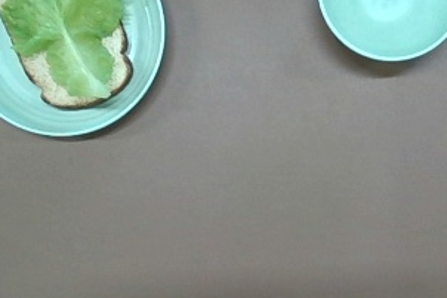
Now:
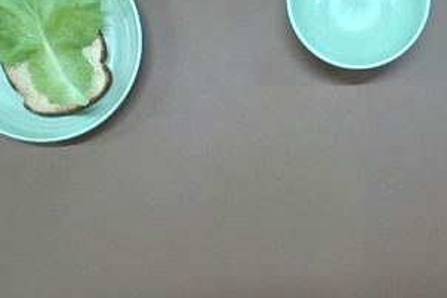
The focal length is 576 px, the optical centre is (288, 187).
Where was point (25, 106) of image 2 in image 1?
[43, 98]
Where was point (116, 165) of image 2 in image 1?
[137, 160]
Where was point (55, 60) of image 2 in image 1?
[75, 50]
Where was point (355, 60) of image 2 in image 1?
[387, 51]
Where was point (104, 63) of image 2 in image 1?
[125, 53]
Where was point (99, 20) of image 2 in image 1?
[120, 9]
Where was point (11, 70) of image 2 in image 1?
[28, 61]
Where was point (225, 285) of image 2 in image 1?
[250, 285]
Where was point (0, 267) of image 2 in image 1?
[17, 266]
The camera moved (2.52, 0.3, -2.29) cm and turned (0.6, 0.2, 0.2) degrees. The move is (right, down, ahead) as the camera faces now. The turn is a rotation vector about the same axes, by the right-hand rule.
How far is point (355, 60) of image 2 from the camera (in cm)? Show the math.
Match in image 1: (387, 51)
Lens distortion: small
Corrected for the turn = (387, 51) rotated by (-0.6, -0.2, -0.2) degrees = (384, 57)
Parallax in x = 384 - 355 = 29 px
Pixels from centre = 384 - 288 = 96 px
Depth = (focal length * move right - pixels from centre * move ahead) / parallax = (576 * 2.52 - 96 * (-2.29)) / 29 = (1451.52 - (-219.84)) / 29 = 1671.36 / 29 = 57.6 cm
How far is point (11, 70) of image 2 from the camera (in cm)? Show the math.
Match in image 1: (28, 61)
Lens distortion: small
Corrected for the turn = (28, 61) rotated by (-0.6, -0.2, -0.2) degrees = (26, 68)
Parallax in x = 26 - 11 = 15 px
Pixels from centre = 26 - 288 = -262 px
Depth = (focal length * move right - pixels from centre * move ahead) / parallax = (576 * 2.52 - (-262) * (-2.29)) / 15 = (1451.52 - 599.98) / 15 = 851.54 / 15 = 56.8 cm
